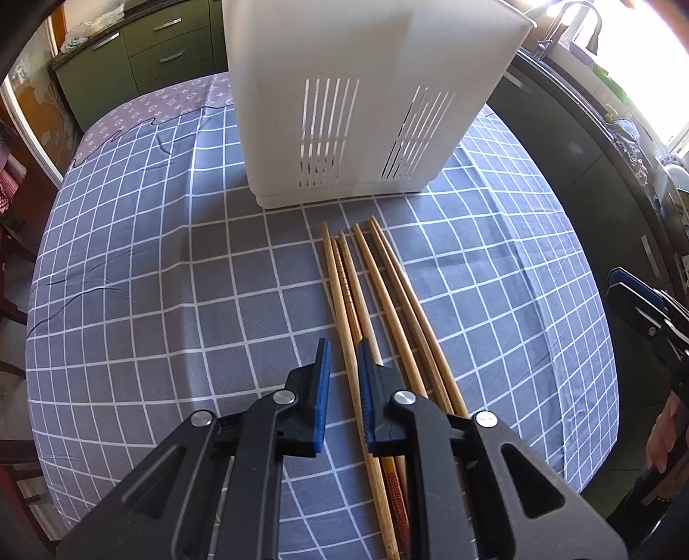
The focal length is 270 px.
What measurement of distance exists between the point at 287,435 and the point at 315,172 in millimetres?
132

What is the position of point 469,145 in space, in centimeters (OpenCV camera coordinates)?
(13.8, -14.9, 23.6)

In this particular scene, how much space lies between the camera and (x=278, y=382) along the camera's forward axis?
13.2 cm

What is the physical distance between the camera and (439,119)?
119mm

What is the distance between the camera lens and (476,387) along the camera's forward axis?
0.146 m

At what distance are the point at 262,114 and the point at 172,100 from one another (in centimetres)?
24.4

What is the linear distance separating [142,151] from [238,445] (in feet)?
0.856

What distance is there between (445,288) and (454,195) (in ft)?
0.287

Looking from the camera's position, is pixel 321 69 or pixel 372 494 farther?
pixel 372 494

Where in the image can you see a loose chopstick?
(351, 366)

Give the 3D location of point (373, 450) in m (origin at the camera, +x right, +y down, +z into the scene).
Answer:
(0.009, 0.049, 0.066)

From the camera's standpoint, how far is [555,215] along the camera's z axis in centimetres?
22.7

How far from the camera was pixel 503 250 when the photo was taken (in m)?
0.188

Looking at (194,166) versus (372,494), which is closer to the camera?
(372,494)

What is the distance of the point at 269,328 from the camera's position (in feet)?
0.464

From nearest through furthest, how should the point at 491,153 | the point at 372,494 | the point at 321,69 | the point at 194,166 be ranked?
the point at 321,69, the point at 372,494, the point at 194,166, the point at 491,153

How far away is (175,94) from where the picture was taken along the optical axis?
21.2 centimetres

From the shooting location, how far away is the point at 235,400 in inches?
4.89
